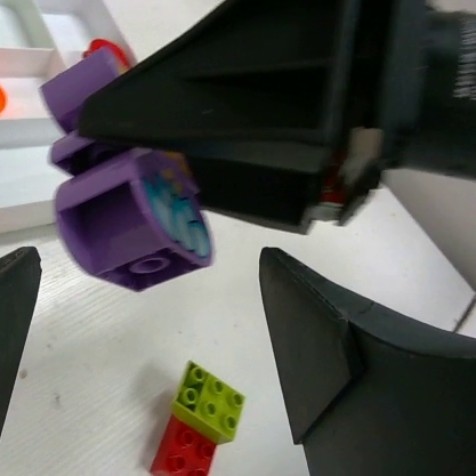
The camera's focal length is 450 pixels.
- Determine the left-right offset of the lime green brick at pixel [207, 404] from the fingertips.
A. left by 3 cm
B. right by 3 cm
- B. right by 3 cm
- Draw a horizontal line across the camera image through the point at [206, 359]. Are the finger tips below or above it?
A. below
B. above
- B. above
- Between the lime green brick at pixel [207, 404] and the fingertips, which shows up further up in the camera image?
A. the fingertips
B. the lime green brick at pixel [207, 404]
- A. the fingertips
